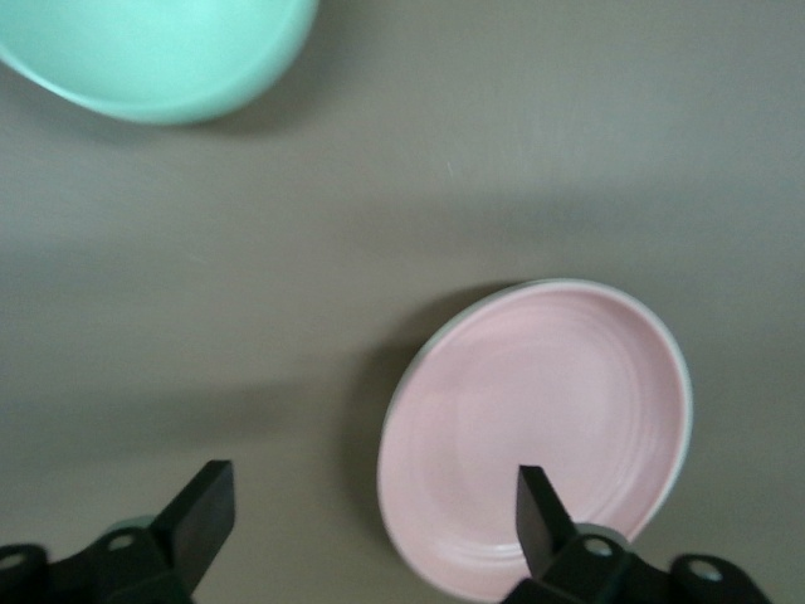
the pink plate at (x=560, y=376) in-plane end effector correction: 10 centimeters to the right; 1 centimeter up.
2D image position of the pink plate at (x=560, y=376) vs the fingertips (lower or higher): Higher.
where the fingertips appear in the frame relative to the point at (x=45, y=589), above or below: Above.
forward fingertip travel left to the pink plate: 13 centimeters.
